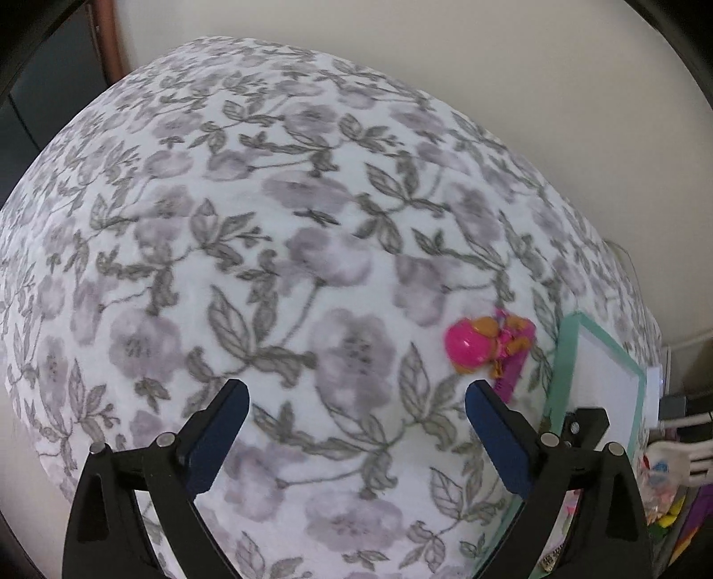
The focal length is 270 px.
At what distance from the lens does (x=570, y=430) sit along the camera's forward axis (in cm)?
17.1

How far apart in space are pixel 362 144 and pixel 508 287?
207 mm

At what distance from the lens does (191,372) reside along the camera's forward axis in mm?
165

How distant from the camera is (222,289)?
186mm

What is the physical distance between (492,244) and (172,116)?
0.417m

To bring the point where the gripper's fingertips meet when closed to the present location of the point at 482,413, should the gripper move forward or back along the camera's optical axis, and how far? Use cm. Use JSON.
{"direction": "back", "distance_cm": 3.7}

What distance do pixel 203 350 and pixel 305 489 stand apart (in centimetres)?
12.1

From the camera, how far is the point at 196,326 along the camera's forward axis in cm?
17.5

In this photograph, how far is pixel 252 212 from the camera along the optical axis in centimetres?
20.3

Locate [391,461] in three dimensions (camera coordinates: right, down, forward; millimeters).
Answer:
(26, 112, 174)

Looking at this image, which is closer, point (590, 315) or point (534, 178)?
point (590, 315)

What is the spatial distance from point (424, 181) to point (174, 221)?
0.238 meters

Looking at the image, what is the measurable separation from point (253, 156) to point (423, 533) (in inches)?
14.58

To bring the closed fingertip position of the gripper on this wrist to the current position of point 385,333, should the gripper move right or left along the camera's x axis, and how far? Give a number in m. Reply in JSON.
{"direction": "right", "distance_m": 0.022}

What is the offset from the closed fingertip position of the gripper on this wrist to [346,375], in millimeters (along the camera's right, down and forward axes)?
(-6, 13, 56)

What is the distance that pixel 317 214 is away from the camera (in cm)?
21.5

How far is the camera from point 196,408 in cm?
15.9

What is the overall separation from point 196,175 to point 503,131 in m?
0.421

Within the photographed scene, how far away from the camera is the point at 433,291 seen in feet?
0.705

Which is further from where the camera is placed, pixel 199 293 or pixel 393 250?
pixel 393 250

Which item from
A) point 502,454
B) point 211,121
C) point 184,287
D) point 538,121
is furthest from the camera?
point 538,121

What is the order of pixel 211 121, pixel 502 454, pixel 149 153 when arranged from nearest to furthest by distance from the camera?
1. pixel 502 454
2. pixel 149 153
3. pixel 211 121

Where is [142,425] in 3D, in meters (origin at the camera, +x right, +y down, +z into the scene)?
(-0.159, 0.089, 0.144)

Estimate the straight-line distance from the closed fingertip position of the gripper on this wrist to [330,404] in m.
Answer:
0.061

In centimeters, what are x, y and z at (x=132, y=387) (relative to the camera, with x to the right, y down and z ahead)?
(-17.0, 6.2, 15.0)

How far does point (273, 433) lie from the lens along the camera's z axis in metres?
0.166

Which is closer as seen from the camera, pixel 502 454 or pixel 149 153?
pixel 502 454
